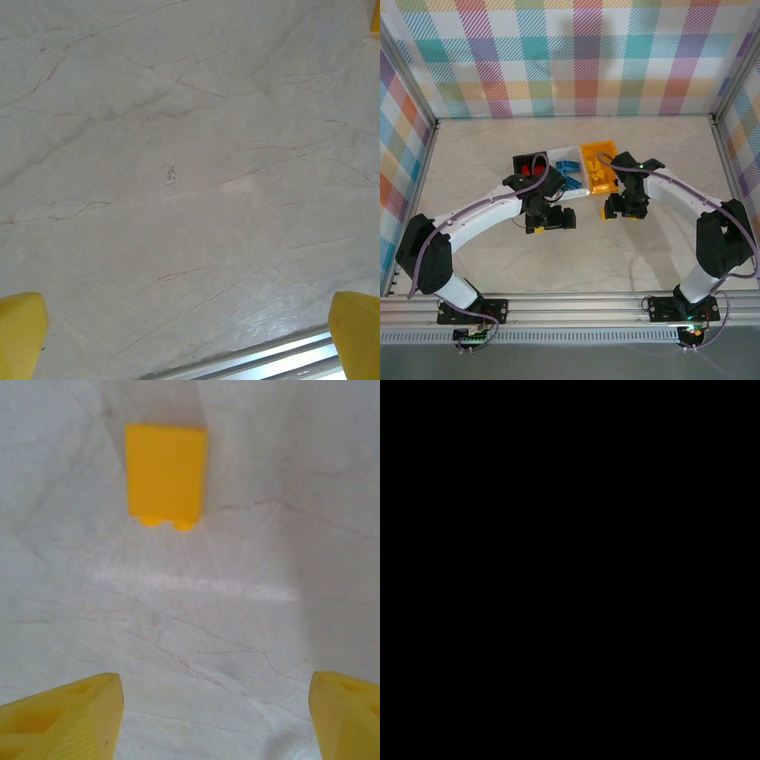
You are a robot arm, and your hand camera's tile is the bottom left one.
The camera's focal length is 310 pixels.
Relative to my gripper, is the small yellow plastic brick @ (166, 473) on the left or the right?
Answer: Left.
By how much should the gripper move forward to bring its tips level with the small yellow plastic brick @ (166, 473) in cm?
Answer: 6.4 cm.
